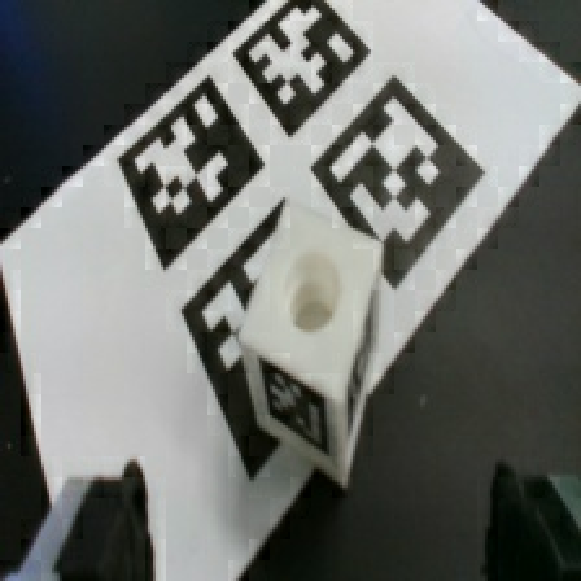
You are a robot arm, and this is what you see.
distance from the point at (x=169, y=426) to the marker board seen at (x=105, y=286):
0.048m
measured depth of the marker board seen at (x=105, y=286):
0.161m
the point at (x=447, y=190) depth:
0.158m
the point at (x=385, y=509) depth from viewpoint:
0.119m
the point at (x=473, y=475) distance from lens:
0.119m
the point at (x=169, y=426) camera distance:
0.136m
